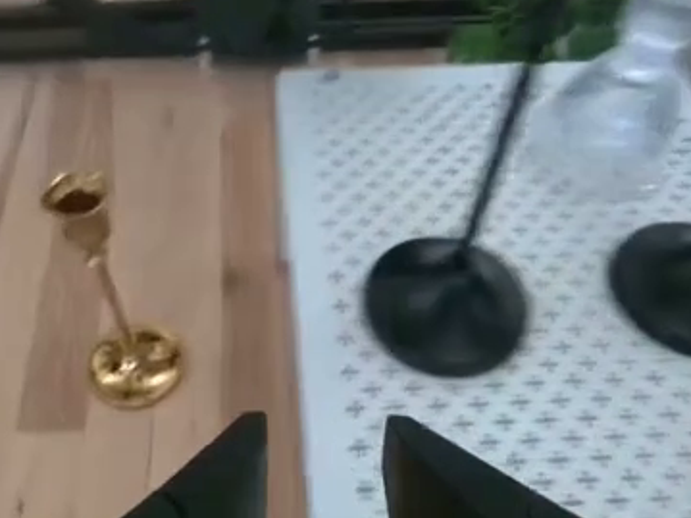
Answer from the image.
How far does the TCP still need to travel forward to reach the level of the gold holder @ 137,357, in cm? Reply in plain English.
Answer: 29.7 centimetres in the pointing direction.
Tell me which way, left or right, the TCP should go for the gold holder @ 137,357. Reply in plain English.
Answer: Hmm, left.
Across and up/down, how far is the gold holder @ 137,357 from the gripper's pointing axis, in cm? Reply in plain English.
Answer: Shift 10.1 centimetres left and 10.8 centimetres down.
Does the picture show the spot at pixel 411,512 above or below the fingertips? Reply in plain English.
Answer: The spot at pixel 411,512 appears below the fingertips in the picture.
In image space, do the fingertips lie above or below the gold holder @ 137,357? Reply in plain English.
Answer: In the picture, the fingertips are below the gold holder @ 137,357.
